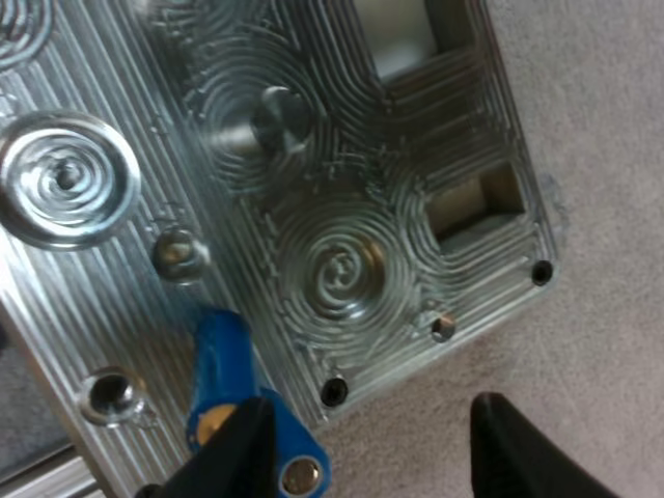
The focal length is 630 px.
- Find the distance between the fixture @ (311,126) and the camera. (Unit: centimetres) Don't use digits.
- Twenty-one centimetres
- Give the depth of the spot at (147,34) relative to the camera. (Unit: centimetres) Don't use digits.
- Eighteen centimetres
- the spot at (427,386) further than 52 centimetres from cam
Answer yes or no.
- No
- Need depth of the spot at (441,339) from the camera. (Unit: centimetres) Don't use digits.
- Twenty-four centimetres
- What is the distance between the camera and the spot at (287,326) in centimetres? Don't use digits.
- Twenty-one centimetres
